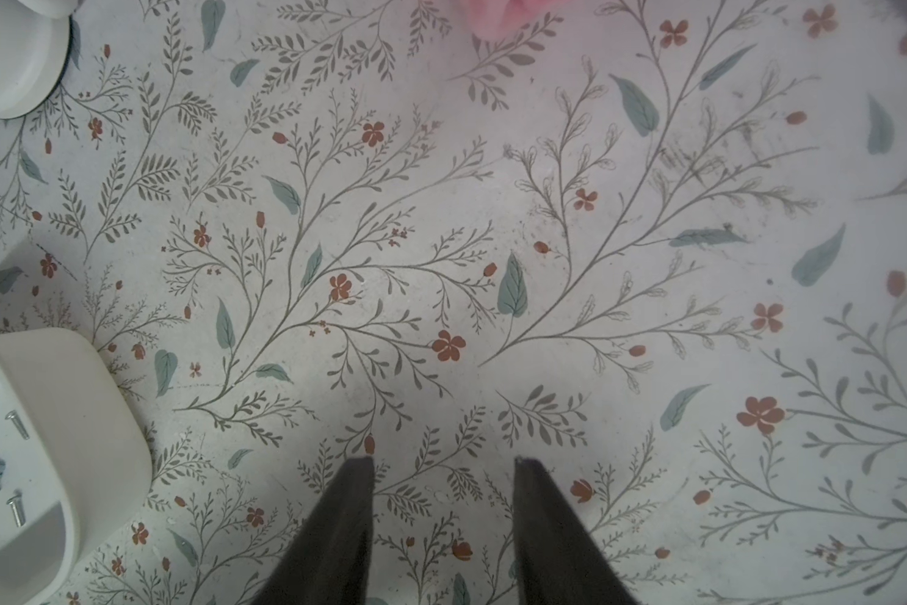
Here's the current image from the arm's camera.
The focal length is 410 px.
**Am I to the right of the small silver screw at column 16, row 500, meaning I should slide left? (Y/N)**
Y.

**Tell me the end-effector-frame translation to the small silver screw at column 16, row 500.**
Left by 344 millimeters / down by 228 millimeters / forward by 146 millimeters.

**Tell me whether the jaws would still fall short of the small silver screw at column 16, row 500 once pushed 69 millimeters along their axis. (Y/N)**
Y.

